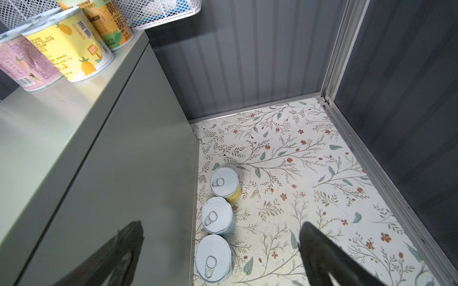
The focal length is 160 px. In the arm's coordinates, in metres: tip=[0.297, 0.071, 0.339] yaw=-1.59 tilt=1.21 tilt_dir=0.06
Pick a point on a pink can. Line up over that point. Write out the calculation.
Pink can: pixel (40, 70)
Spot straight below the gripper: (254, 274)
Gap right in the image ≈ -0.261 m
Gap up in the image ≈ 0.209 m
Image right, in the arm's axes = (cos(yaw), sin(yaw)) = (cos(-1.59), sin(-1.59)) = (-0.019, -1.000)
Image up, in the arm's axes = (-sin(yaw), cos(yaw)) = (1.000, -0.019)
Move = gap right · image right + gap up · image up = -0.261 · (-0.019, -1.000) + 0.209 · (1.000, -0.019) = (0.214, 0.257) m
Goal = tip + move = (0.297, 0.071) + (0.214, 0.257) = (0.511, 0.328) m
Distance to move = √(0.214² + 0.257²) = 0.334 m
Already lined up (within 0.02 m)? 0.334 ≥ 0.02, so no
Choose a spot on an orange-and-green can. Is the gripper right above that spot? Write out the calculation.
Orange-and-green can: pixel (102, 12)
Spot straight below the gripper: (254, 274)
Gap right in the image ≈ -0.161 m
Gap up in the image ≈ 0.273 m
Image right, in the arm's axes = (cos(yaw), sin(yaw)) = (cos(-1.59), sin(-1.59)) = (-0.019, -1.000)
Image up, in the arm's axes = (-sin(yaw), cos(yaw)) = (1.000, -0.019)
Move = gap right · image right + gap up · image up = -0.161 · (-0.019, -1.000) + 0.273 · (1.000, -0.019) = (0.276, 0.156) m
Goal = tip + move = (0.297, 0.071) + (0.276, 0.156) = (0.573, 0.227) m
Distance to move = √(0.276² + 0.156²) = 0.317 m
Lined up (within 0.02 m)? 0.317 ≥ 0.02, so no
